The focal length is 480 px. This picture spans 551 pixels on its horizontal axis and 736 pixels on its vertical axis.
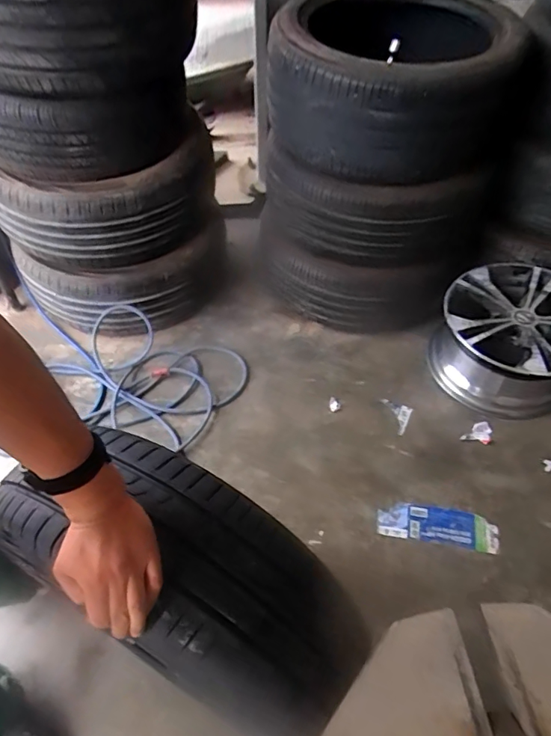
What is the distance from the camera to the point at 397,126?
1.19 meters

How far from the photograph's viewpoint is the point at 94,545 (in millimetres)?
440

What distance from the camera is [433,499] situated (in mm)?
1191

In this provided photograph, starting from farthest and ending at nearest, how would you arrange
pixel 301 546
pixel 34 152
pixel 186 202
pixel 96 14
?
pixel 186 202, pixel 34 152, pixel 96 14, pixel 301 546

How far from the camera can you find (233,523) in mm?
530

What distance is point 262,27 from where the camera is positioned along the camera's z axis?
5.284ft

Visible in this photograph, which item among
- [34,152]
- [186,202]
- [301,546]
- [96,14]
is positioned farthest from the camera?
[186,202]

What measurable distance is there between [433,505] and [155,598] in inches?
36.00

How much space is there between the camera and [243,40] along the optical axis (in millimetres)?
2212

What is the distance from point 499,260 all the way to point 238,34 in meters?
1.47

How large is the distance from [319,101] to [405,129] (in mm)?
204

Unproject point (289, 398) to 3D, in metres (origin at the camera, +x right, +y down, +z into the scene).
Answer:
(0.040, 0.102, 1.392)

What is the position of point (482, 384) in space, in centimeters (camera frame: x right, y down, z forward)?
(56.7, 6.1, 136.0)

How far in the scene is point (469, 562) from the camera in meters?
1.09

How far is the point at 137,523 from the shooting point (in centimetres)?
47.4

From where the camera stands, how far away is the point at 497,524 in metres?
1.15

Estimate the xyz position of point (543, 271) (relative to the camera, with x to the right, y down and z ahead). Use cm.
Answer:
(73.8, -24.1, 143.2)

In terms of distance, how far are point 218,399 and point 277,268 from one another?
46.0 centimetres

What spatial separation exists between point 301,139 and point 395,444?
793mm

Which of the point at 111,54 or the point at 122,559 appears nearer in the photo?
the point at 122,559

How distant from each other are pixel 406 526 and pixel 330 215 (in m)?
0.82

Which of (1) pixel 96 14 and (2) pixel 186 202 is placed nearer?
(1) pixel 96 14

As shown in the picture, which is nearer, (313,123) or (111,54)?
(111,54)
